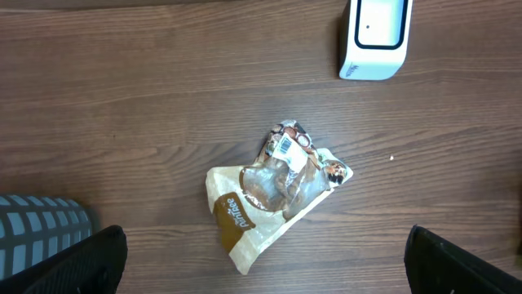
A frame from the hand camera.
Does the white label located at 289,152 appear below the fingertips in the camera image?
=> no
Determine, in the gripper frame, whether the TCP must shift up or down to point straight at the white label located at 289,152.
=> down
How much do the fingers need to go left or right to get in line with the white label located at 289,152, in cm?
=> right by 3.8 cm
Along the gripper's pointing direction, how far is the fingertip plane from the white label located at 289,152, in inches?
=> 10.4 in
